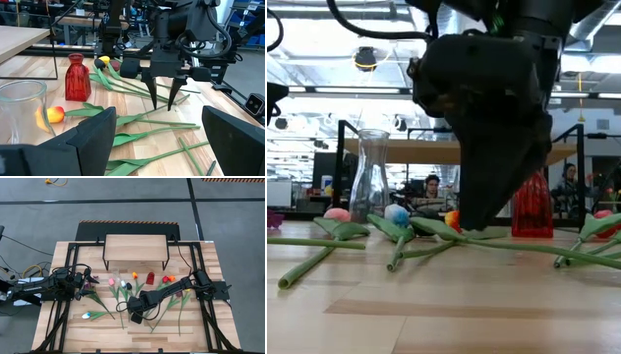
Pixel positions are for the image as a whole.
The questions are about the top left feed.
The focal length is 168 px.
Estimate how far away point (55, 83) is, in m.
0.492
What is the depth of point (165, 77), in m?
0.620
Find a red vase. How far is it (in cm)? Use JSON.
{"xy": [76, 78], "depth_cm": 40.3}
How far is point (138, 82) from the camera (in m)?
0.555
